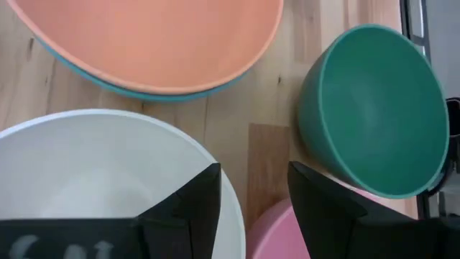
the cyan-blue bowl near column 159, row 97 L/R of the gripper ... Left.
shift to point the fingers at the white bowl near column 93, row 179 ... 10.6 centimeters to the left; 3.0 centimeters down.
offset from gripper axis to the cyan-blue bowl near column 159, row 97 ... 4.9 centimeters to the left; 3.0 centimeters up.
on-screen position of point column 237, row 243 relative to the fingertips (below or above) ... Below.
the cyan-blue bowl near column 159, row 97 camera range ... 12.6 centimeters.
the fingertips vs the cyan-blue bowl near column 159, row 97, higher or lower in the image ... Lower.
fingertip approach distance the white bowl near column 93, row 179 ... 4.2 centimeters.
